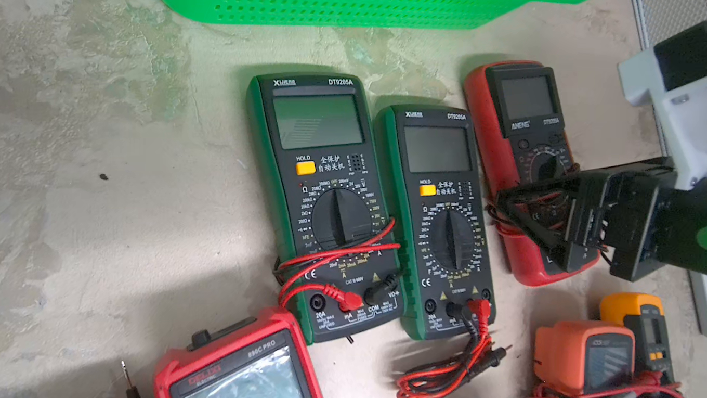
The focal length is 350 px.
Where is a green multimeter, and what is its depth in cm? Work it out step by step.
Location: (427, 145)
Endpoints: (422, 105), (449, 336)
Apparent size = √((449 − 422)² + (336 − 105)²) = 233 px
Physical size ≈ 16.4 cm
Distance from the camera = focal length × physical size / apparent size = 350 × 16.4 / 233 = 24.6 cm
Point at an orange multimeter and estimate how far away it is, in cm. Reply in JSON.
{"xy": [583, 351], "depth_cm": 27.3}
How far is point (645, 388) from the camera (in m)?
0.28
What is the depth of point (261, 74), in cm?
25.4
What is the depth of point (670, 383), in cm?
31.0
